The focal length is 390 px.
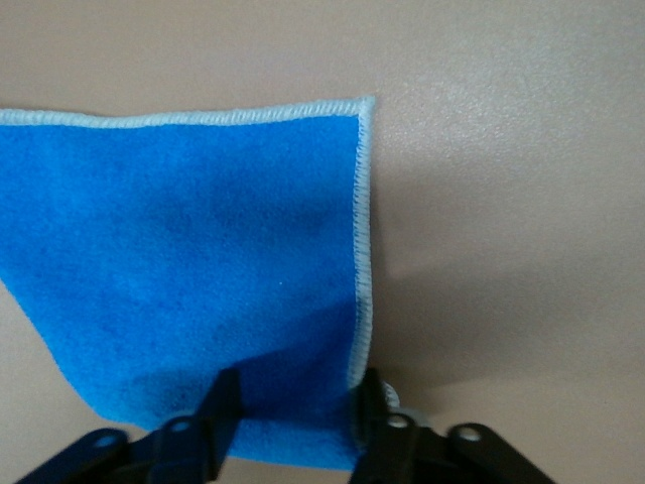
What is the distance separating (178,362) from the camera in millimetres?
148

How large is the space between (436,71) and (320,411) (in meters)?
0.126

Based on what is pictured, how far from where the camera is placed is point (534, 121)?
131mm

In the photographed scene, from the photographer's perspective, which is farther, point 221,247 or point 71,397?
point 71,397

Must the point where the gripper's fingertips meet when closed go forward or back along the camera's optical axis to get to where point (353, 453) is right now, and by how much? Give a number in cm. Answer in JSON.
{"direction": "back", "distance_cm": 2.8}

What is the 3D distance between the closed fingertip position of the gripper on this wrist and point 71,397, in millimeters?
111

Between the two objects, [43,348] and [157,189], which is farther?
[43,348]

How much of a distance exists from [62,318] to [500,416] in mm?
179

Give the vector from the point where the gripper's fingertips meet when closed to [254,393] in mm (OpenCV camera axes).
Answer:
(-15, -4, -21)

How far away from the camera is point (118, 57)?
0.485 ft

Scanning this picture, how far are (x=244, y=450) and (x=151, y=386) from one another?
0.043m

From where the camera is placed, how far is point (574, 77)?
0.416 ft

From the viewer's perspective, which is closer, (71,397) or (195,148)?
(195,148)

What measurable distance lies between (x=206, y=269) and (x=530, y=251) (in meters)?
0.118

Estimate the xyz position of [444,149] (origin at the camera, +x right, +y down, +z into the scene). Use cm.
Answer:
(4.2, -3.3, 13.7)

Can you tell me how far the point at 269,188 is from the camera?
138 millimetres

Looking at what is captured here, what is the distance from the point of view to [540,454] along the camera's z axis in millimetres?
153

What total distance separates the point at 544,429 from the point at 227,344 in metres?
0.127

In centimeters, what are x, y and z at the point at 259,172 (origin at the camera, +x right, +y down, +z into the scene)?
(-2.3, -2.5, 13.8)

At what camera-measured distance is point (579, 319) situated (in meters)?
0.141

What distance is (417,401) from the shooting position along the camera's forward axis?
0.156m

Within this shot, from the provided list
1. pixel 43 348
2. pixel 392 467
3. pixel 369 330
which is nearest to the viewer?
pixel 392 467

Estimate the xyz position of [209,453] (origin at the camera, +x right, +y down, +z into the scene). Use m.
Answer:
(-0.035, 0.064, 0.118)

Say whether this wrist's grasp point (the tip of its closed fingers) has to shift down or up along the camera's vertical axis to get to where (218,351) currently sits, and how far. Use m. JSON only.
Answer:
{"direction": "up", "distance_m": 0.019}

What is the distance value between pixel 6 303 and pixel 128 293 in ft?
0.244

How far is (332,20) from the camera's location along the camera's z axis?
0.134 m

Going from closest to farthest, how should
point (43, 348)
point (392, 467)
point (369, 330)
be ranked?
point (392, 467)
point (369, 330)
point (43, 348)
